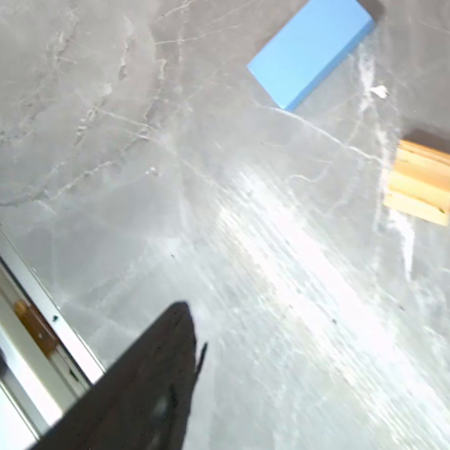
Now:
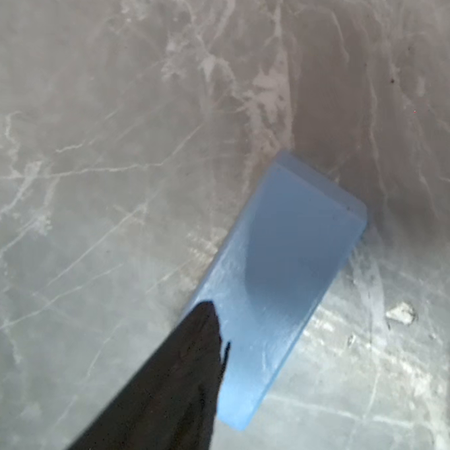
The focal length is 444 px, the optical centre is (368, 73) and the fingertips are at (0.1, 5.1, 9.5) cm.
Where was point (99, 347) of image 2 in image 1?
[220, 64]
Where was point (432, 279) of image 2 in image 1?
[402, 76]
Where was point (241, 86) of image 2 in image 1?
out of view
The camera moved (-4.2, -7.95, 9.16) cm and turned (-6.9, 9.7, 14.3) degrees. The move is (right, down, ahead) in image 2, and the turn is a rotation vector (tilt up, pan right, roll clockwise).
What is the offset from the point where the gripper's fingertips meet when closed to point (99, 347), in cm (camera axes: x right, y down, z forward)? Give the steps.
In image 1: (220, 64)
Lens distortion: small
With the camera's turn undone = (220, 64) rotated by (6.9, -9.7, -14.3) degrees = (126, 58)
Disparity in y = 58 − 347 = -289 px
Pixels from centre = 58 − 73 = -15 px
Depth = (focal length × move down − pixels from centre × move ahead) / disparity = (444 × (-7.95) − (-15) × 9.16) / (-289) = (-3529.8 − (-137.4)) / (-289) = -3392.4 / (-289) = 11.7 cm
Right of the camera ≈ -7.1 cm
Down from the camera ≈ 6.8 cm
From the fingertips = (right, down, depth) − fingertips = (-7.1, 6.8, 11.7) − (0.1, 5.1, 9.5) = (-7.2, 1.7, 2.2) cm
If I closed now, would that point be between the fingertips? no
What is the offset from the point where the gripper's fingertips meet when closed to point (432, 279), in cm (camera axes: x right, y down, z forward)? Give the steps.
In image 1: (402, 76)
Lens distortion: small
With the camera's turn undone = (402, 76) rotated by (6.9, -9.7, -14.3) degrees = (320, 24)
Disparity in y = 24 − 279 = -255 px
Pixels from centre = 24 − 73 = -49 px
Depth = (focal length × move down − pixels from centre × move ahead) / disparity = (444 × (-7.95) − (-49) × 9.16) / (-255) = (-3529.8 − (-448.84)) / (-255) = -3080.96 / (-255) = 12.1 cm
Right of the camera ≈ 1.7 cm
Down from the camera ≈ 5.2 cm
From the fingertips = (right, down, depth) − fingertips = (1.7, 5.2, 12.1) − (0.1, 5.1, 9.5) = (1.6, 0.1, 2.6) cm
If I closed now, would that point be between the fingertips? no
